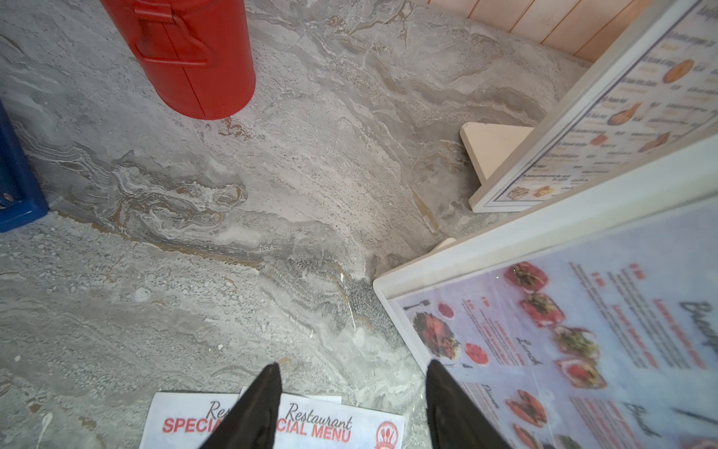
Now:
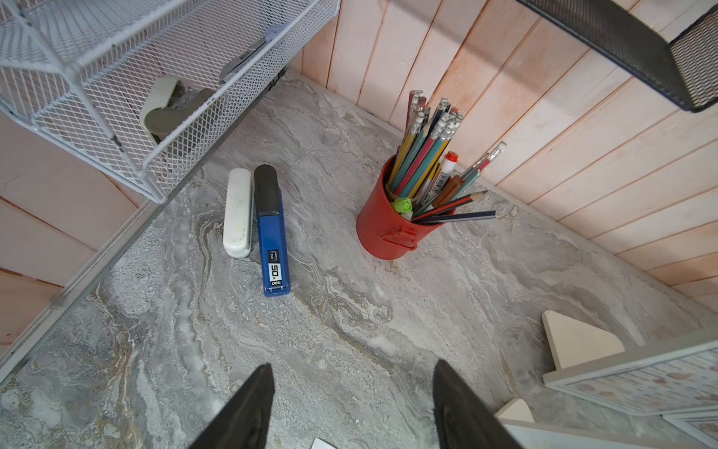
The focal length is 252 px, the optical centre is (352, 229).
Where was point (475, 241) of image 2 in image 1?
[357, 61]
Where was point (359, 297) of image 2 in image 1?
[184, 183]
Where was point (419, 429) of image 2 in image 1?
[318, 321]
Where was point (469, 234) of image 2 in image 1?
[345, 53]
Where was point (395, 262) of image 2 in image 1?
[235, 119]
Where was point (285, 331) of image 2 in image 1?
[58, 271]
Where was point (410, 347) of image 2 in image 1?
[283, 226]
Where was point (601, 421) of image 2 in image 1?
hidden
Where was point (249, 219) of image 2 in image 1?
out of view
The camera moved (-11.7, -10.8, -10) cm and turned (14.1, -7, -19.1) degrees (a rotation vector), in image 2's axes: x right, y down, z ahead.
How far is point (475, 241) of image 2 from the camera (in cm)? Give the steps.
In image 1: (357, 61)
Lens distortion: small, but non-square pixels can throw off triangulation
Depth by eye ≈ 41.9 cm
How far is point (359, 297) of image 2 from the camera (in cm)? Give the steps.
In image 1: (184, 183)
Lens distortion: small
Corrected for the turn = (184, 183) rotated by (-14.1, 7, 19.1) degrees = (242, 203)
Disparity in x = 242 − 359 = -117 px
Pixels from centre = 242 − 352 = -110 px
Depth = (focal length × move right − pixels from centre × move ahead) ÷ disparity = (252 × (-11.7) − (-110) × (-10)) ÷ (-117) = (-2948.4 − 1100) ÷ (-117) = -4048.4 ÷ (-117) = 34.6 cm
